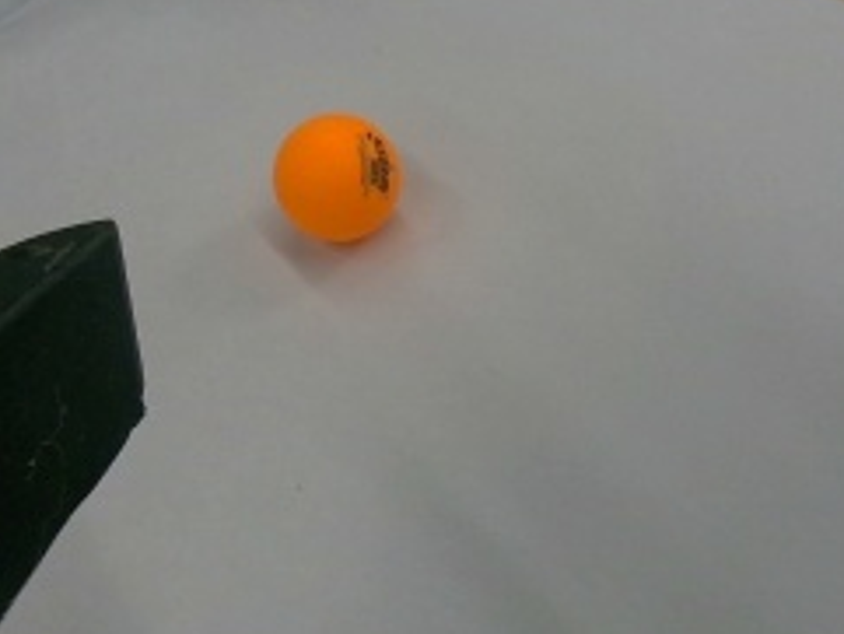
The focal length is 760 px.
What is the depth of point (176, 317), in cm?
23.4
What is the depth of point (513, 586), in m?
0.182
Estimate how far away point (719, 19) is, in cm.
32.9
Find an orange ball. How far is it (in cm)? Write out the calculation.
Pixel: (337, 166)
Edge pixels: (274, 176), (400, 176)
Size in pixels = 400 − 274 = 126 px
Actual size ≈ 3.8 cm
Depth = focal length × actual size ÷ size in pixels = 760 × 3.8 ÷ 126 = 22.9 cm
